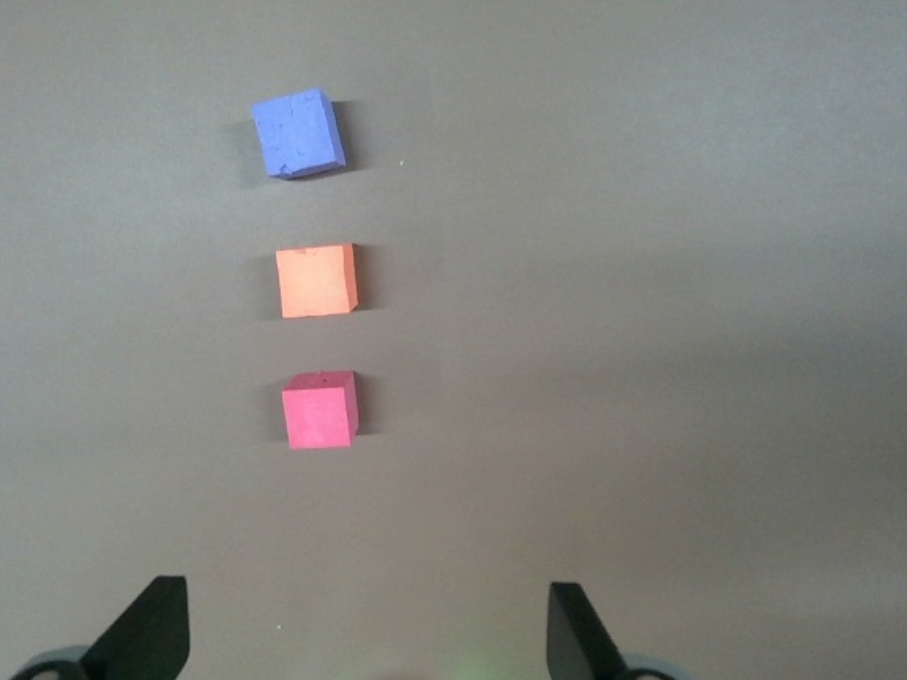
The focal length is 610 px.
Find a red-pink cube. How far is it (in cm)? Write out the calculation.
Pixel: (319, 410)
Edges: (317, 372), (324, 449)
Apparent span = sqrt((324 - 317)**2 + (449 - 372)**2) = 77 px
Real span ~ 7.7 cm
Distance = focal length * real span / apparent span = 610 * 7.7 / 77 = 61.0 cm
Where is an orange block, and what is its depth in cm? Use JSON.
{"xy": [316, 280], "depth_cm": 54.1}
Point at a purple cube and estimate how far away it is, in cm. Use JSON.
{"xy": [300, 133], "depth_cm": 51.1}
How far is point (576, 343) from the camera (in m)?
0.604
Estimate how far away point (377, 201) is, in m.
0.578
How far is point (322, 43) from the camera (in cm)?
54.3
